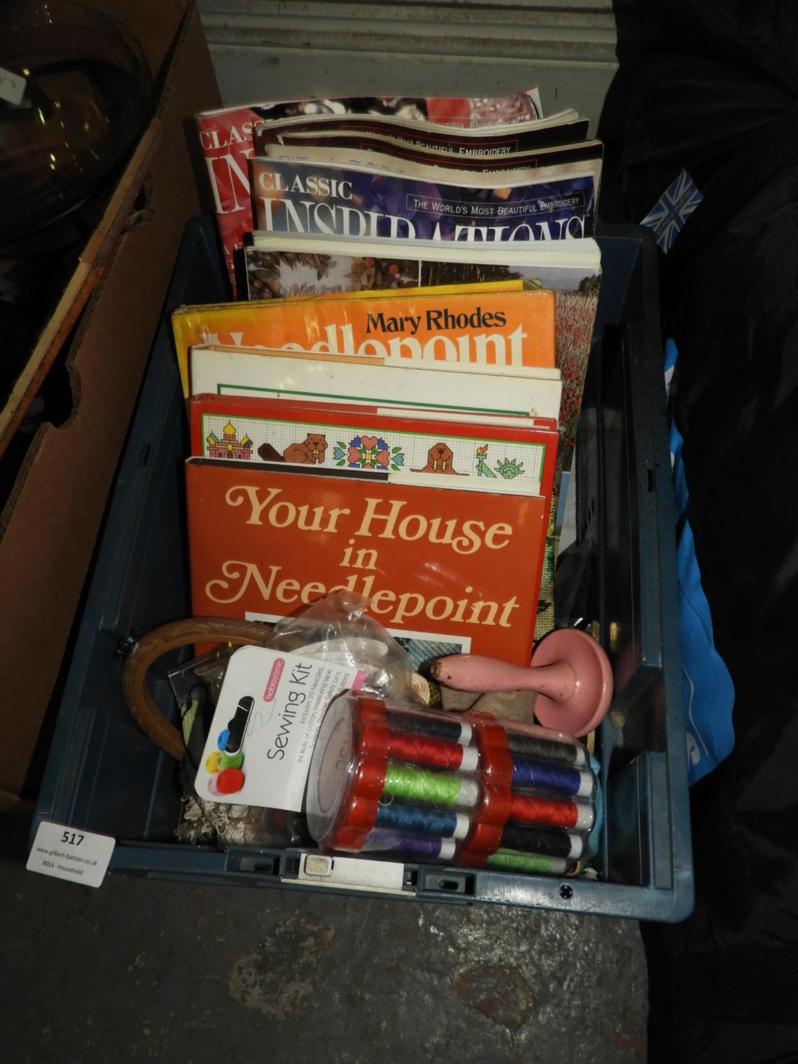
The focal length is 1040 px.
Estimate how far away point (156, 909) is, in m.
0.842
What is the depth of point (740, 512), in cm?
61.4
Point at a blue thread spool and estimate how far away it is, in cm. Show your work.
Location: (423, 820)
Opposite edges: (377, 814), (469, 827)
Size in the image = √((469 − 377)² + (827 − 814)²) = 93 px
Actual size ≈ 4.9 cm
Depth = focal length × actual size ÷ size in the image = 1040 × 4.9 ÷ 93 = 54.8 cm
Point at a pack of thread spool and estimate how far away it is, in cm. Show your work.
Location: (451, 789)
Opposite edges: (311, 766), (600, 813)
Size in the image = √((600 − 311)² + (813 − 766)²) = 293 px
Actual size ≈ 15.7 cm
Depth = focal length × actual size ÷ size in the image = 1040 × 15.7 ÷ 293 = 55.7 cm
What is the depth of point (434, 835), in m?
0.550
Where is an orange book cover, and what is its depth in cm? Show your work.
Location: (386, 326)
Opposite edges: (173, 326), (552, 326)
Size in the image = 552 − 173 = 379 px
Actual size ≈ 23.2 cm
Depth = focal length × actual size ÷ size in the image = 1040 × 23.2 ÷ 379 = 63.7 cm
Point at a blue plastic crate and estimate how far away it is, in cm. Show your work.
Location: (622, 608)
Opposite edges: (63, 698), (675, 581)
Size in the image = √((675 − 63)² + (698 − 581)²) = 623 px
Actual size ≈ 38.0 cm
Depth = focal length × actual size ÷ size in the image = 1040 × 38.0 ÷ 623 = 63.4 cm
